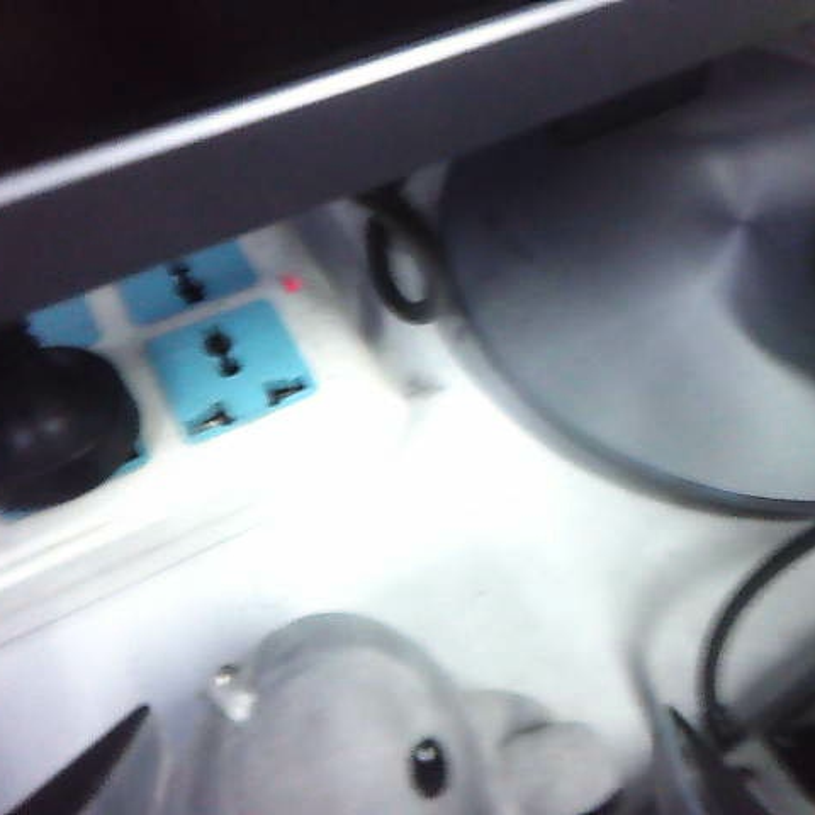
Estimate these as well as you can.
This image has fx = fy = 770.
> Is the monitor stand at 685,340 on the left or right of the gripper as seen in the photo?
Right.
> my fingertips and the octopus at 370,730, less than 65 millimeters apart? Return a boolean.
True
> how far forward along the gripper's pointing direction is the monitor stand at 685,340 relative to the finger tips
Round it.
15 centimeters.
